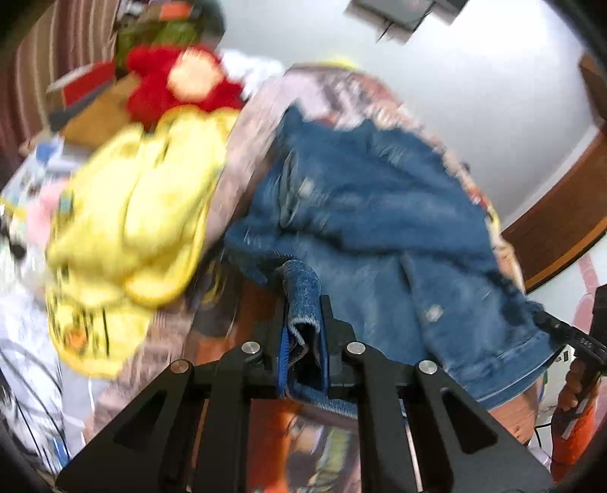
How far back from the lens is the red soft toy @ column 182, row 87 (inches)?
12.9 in
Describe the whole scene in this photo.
A black gripper is pinching part of a blue denim garment that is spread over a patterned surface. To the left are a bright yellow soft item, a red plush-looking item and some other clutter. A pale wall is behind them, and part of another dark device shows at the right edge.
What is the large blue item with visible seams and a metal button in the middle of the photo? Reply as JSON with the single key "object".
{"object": "denim garment"}
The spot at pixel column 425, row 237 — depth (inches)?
12.7 in
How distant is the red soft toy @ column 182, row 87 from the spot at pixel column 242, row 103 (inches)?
6.8 in
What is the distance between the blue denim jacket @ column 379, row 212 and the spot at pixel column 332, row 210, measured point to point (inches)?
3.2 in
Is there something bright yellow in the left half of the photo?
Yes, there is a bright yellow soft item on the left.
